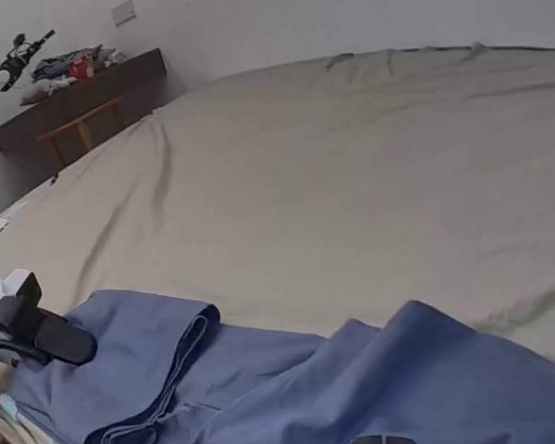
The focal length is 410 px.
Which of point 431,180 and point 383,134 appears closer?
point 431,180

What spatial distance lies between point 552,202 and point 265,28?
150.1 centimetres

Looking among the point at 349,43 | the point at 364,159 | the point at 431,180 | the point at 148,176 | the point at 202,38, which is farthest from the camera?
the point at 202,38

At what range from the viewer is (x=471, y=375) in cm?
21.4

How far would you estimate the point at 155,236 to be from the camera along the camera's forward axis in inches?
21.94

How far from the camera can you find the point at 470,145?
1.718 ft

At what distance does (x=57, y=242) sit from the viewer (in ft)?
2.263

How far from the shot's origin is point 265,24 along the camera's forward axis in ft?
5.188

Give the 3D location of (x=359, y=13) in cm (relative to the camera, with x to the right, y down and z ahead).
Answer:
(26.2, -77.6, 137.0)

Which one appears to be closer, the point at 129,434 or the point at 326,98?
the point at 129,434

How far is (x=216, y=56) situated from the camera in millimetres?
1780

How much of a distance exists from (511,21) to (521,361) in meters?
1.329

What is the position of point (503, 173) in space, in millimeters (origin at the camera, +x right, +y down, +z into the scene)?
(269, -66, 437)

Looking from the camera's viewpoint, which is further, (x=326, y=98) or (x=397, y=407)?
(x=326, y=98)

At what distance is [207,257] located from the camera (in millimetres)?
464

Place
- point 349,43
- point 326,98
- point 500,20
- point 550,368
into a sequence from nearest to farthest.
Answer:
point 550,368 → point 326,98 → point 500,20 → point 349,43

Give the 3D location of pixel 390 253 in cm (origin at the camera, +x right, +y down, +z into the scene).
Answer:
(10.5, 2.9, 36.8)

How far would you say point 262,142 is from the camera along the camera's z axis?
2.541 ft

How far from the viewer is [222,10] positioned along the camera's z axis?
1.635 metres

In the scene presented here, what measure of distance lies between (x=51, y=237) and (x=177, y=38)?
1411mm

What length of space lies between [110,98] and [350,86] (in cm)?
119.0

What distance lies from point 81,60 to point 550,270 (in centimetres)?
194.6

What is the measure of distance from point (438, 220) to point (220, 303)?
0.232 metres
